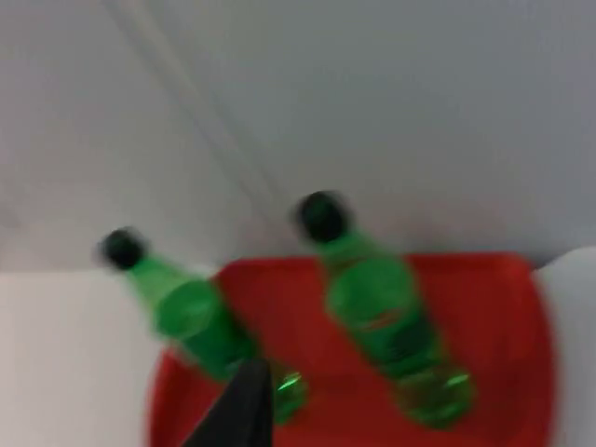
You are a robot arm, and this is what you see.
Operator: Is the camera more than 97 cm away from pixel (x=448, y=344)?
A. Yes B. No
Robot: B
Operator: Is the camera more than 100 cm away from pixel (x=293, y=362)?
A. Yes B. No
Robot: B
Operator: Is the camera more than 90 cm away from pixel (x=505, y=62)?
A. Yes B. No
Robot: B
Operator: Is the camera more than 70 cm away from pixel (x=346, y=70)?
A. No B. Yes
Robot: A
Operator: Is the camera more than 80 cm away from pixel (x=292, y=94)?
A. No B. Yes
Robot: A
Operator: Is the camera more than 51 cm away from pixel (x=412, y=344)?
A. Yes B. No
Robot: B
